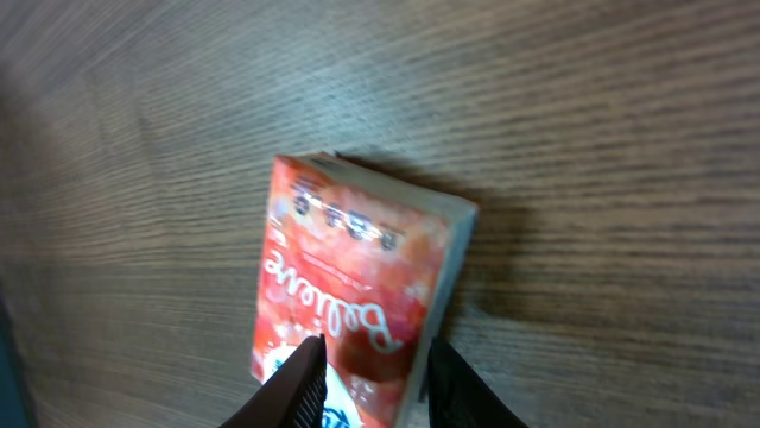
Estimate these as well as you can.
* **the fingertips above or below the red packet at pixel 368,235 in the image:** below
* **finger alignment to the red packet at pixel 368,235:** left: 0.2 centimetres; up: 3.0 centimetres
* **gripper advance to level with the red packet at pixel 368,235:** 0.5 centimetres
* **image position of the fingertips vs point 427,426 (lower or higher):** higher
